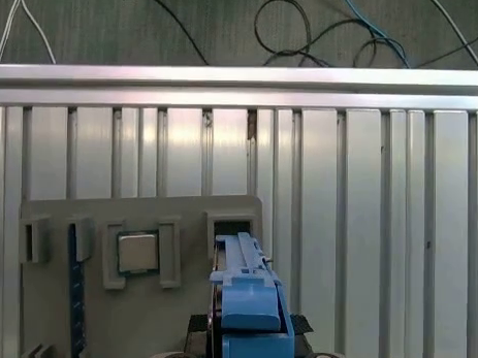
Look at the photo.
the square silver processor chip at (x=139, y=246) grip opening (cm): 3.2
